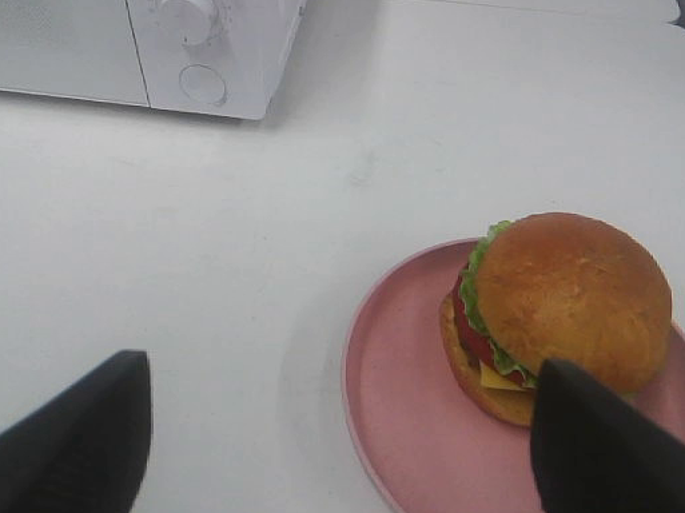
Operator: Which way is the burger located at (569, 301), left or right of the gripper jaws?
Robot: Right.
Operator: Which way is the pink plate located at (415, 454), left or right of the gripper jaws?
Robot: Right.
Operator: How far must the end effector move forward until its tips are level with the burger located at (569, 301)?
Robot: 6.9 in.
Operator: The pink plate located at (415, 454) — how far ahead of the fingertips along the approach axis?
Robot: 7.2 in.
